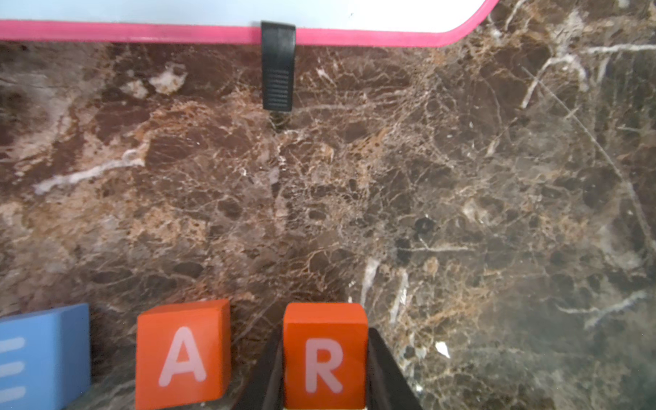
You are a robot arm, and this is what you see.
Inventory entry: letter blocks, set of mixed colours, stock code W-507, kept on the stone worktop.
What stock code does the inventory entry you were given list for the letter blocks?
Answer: W-507
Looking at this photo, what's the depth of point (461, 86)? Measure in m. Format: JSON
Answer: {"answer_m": 0.142}
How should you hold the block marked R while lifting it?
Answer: Grip its opposite sides firmly
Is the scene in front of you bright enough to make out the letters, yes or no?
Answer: Yes
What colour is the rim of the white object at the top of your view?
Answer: Pink
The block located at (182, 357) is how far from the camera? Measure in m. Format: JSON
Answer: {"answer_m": 0.087}
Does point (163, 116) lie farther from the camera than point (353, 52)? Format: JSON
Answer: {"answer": false}
